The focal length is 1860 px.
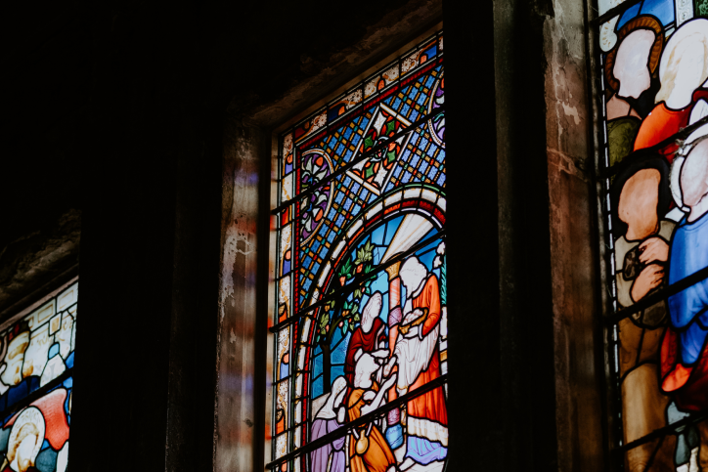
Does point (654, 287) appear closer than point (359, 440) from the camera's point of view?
Yes

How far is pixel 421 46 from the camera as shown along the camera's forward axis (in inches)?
361

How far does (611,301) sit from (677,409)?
2.32 ft

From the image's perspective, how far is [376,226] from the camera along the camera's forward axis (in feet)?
29.1

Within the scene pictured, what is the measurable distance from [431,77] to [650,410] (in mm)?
2799

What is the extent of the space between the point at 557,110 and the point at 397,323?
1.42 m

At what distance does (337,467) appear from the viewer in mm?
8305

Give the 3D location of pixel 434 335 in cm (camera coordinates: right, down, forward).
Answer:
(35, 43, 801)

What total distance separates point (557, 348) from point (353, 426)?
1818mm

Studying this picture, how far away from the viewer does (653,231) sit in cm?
695

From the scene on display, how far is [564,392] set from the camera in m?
6.62

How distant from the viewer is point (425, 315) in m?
8.14

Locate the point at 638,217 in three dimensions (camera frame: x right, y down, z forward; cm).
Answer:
(108, -7, 707)

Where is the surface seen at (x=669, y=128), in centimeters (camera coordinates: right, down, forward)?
(121, -41, 710)

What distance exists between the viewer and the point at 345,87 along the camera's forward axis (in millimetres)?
9717

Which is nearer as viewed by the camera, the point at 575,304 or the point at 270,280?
the point at 575,304

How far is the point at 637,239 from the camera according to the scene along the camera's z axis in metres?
7.03

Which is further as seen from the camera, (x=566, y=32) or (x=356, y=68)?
(x=356, y=68)

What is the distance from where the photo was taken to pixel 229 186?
31.9ft

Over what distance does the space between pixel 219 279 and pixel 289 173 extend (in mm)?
870

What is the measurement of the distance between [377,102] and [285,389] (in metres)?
1.53
